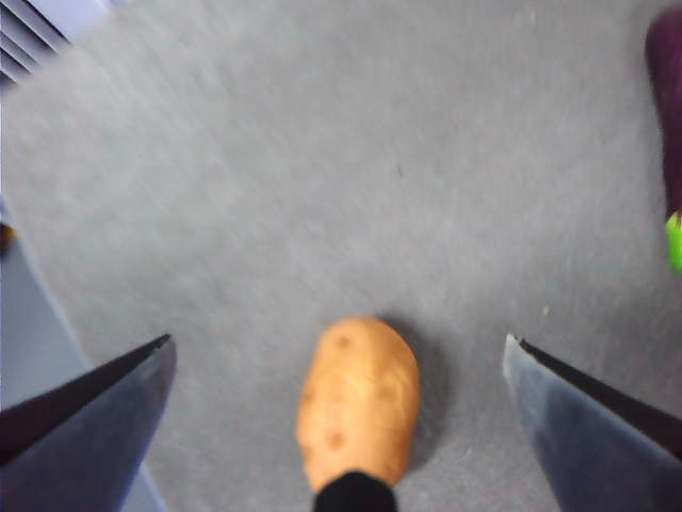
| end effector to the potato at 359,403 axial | 68 millimeters |
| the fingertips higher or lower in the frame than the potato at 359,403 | higher |
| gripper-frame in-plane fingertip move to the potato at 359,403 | right by 5 millimeters / down by 73 millimeters |
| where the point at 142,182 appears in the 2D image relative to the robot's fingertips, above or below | above |
